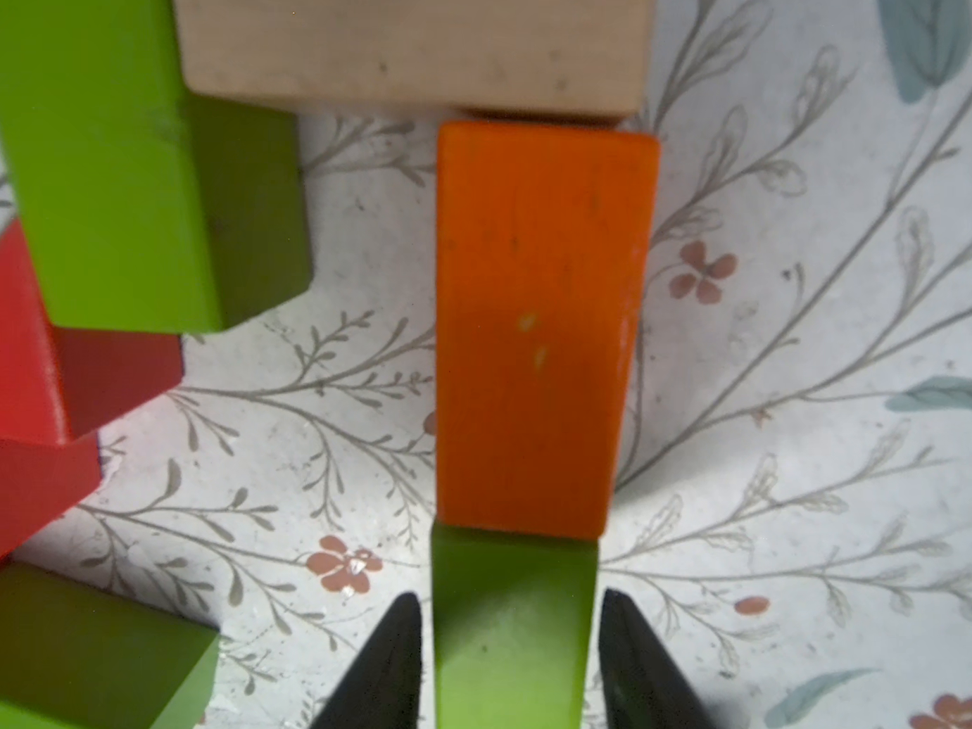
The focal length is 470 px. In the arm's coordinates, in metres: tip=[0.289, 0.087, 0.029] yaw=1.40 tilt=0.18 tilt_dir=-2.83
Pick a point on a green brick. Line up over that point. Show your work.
Green brick: pixel (512, 654)
Spot straight below the gripper: (520, 622)
Gap right in the picture ≈ 0.000 m
Gap up in the picture ≈ 0.000 m
Picture right, in the arm's axes = (cos(yaw), sin(yaw)) = (cos(1.40), sin(1.40)) = (0.170, 0.985)
Picture up, in the arm's axes = (-sin(yaw), cos(yaw)) = (-0.985, 0.170)
Move = gap right × picture right + gap up × picture up = 0.000 × (0.170, 0.985) + 0.000 × (-0.985, 0.170) = (0.000, 0.000) m
Goal = tip + move = (0.289, 0.087) + (0.000, 0.000) = (0.289, 0.087) m
Distance to move = √(0.000² + 0.000²) = 0.000 m
Lined up before moving (within 0.02 m)? 0.000 < 0.02, so yes
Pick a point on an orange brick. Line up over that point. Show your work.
Orange brick: pixel (536, 333)
Spot straight below the gripper: (520, 622)
Gap right in the picture ≈ 0.003 m
Gap up in the picture ≈ 0.058 m
Picture right, in the arm's axes = (cos(yaw), sin(yaw)) = (cos(1.40), sin(1.40)) = (0.170, 0.985)
Picture up, in the arm's axes = (-sin(yaw), cos(yaw)) = (-0.985, 0.170)
Move = gap right × picture right + gap up × picture up = 0.003 × (0.170, 0.985) + 0.058 × (-0.985, 0.170) = (-0.057, 0.013) m
Goal = tip + move = (0.289, 0.087) + (-0.057, 0.013) = (0.232, 0.100) m
Distance to move = √((-0.057)² + 0.013²) = 0.058 m
Lined up before moving (within 0.02 m)? 0.058 ≥ 0.02, so no
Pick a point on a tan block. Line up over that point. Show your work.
Tan block: pixel (420, 17)
Spot straight below the gripper: (520, 622)
Gap right in the picture ≈ -0.011 m
Gap up in the picture ≈ 0.095 m
Picture right, in the arm's axes = (cos(yaw), sin(yaw)) = (cos(1.40), sin(1.40)) = (0.170, 0.985)
Picture up, in the arm's axes = (-sin(yaw), cos(yaw)) = (-0.985, 0.170)
Move = gap right × picture right + gap up × picture up = -0.011 × (0.170, 0.985) + 0.095 × (-0.985, 0.170) = (-0.095, 0.005) m
Goal = tip + move = (0.289, 0.087) + (-0.095, 0.005) = (0.194, 0.092) m
Distance to move = √((-0.095)² + 0.005²) = 0.095 m
Lined up before moving (within 0.02 m)? 0.095 ≥ 0.02, so no
